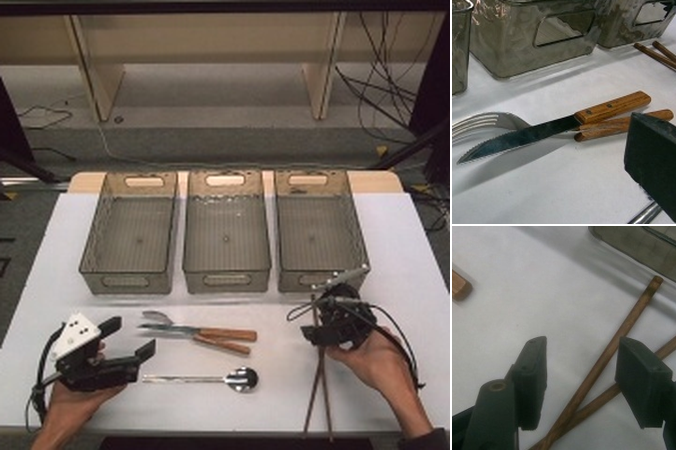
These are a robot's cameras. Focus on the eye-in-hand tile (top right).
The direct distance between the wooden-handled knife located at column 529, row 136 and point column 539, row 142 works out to 2.1 cm.
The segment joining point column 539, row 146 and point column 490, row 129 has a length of 4.1 cm.
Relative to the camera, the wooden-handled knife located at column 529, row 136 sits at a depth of 17.4 cm.
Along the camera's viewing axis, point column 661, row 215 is 18.1 cm out.
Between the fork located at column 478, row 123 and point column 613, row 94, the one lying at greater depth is point column 613, row 94.
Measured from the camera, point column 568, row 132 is 19.4 cm away.
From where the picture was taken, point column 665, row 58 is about 36.3 cm away.
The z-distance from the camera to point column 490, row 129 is 18.7 cm.
